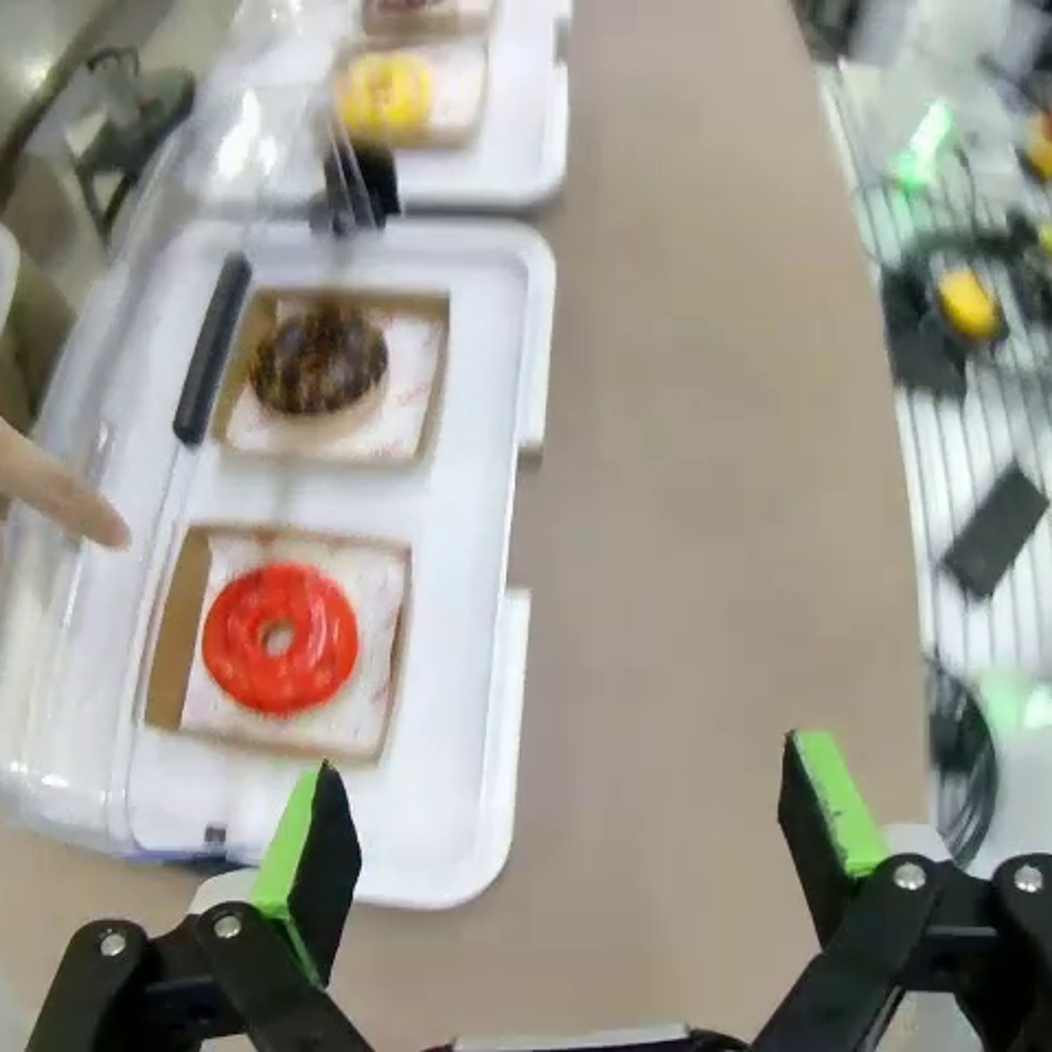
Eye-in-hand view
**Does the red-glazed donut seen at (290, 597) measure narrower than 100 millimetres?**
Yes.

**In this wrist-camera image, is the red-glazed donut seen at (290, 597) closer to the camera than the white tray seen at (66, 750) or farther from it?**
farther

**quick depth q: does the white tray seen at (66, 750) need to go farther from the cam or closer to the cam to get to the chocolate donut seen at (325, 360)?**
farther

